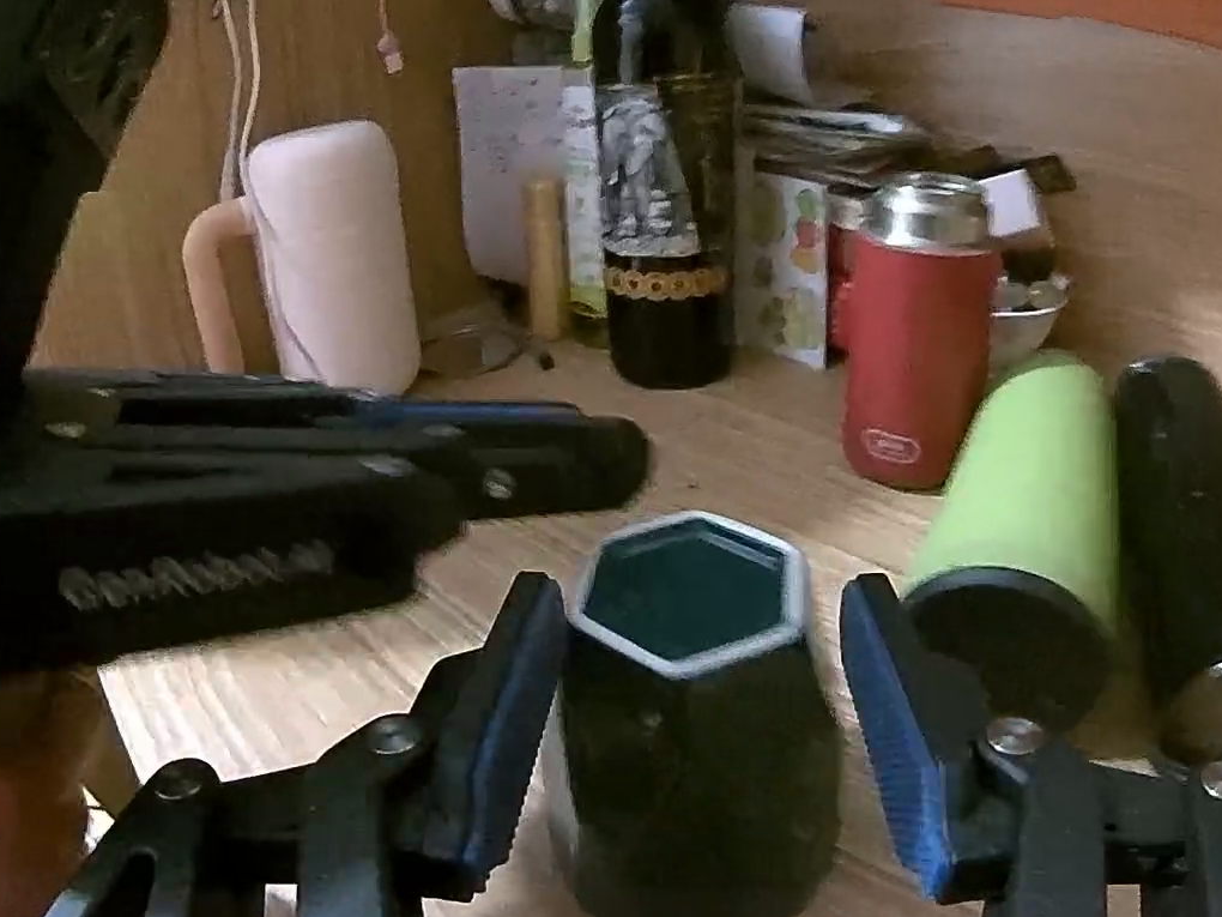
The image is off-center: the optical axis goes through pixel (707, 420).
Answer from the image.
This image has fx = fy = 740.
Determine the vector, in mm, from the camera's origin to the red flask, with components along x right, y down, z forward. Answer: [86, -54, 265]
where is the green tumbler relative to the camera? answer as x, y, z in mm, using x right, y down, z forward. Answer: [78, 41, 168]
With axes x right, y down, z forward, give the vector in mm that goes from the camera to the bottle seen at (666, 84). Answer: [-15, -155, 326]
